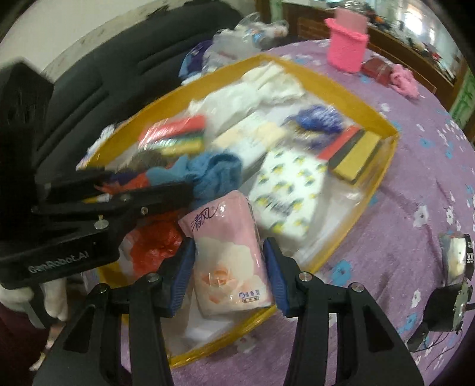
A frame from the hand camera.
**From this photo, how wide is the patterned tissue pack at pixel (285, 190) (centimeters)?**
approximately 5.0 cm

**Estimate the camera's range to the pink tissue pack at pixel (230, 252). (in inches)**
approximately 4.2 in

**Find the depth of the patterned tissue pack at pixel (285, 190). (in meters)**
approximately 0.128 m

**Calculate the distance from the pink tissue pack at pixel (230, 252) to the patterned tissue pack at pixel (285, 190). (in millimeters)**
approximately 59 mm

